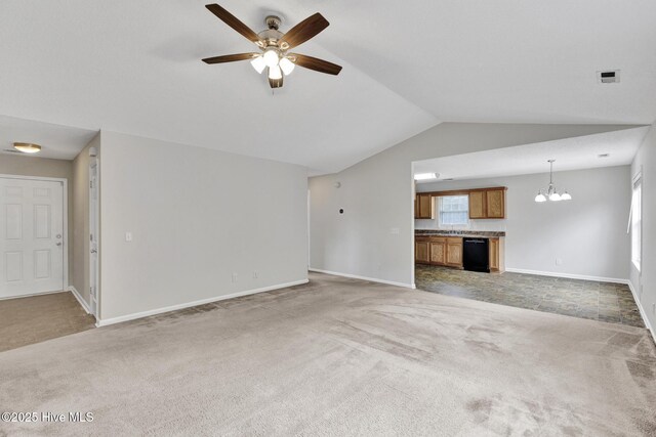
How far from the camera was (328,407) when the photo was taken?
214cm

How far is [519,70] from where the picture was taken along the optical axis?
2.78 metres

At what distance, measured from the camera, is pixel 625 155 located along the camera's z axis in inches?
197

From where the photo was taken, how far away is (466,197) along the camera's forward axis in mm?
8406

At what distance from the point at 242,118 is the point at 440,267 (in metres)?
6.39

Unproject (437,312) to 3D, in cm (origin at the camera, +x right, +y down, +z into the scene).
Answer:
(152, 131, 425)

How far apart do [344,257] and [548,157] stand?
14.0ft

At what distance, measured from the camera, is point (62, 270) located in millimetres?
5559

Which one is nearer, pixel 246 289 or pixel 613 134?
pixel 613 134

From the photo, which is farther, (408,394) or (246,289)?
(246,289)

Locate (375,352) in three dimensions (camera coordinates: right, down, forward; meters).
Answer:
(0.47, 1.31, 2.98)

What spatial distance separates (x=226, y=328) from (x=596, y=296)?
19.3ft

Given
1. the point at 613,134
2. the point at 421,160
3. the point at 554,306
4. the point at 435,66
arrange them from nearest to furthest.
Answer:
the point at 435,66, the point at 613,134, the point at 554,306, the point at 421,160

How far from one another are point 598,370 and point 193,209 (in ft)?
16.5

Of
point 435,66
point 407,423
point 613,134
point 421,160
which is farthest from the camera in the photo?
point 421,160

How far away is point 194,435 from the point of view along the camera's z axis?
1865 millimetres

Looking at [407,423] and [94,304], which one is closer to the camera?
[407,423]

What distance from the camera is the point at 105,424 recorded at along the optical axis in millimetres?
1975

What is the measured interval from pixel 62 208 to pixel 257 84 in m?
4.78

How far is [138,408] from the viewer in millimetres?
2129

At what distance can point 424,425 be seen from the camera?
6.42 ft

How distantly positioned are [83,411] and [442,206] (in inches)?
338

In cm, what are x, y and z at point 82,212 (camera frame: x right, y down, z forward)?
(-390, -10, 486)
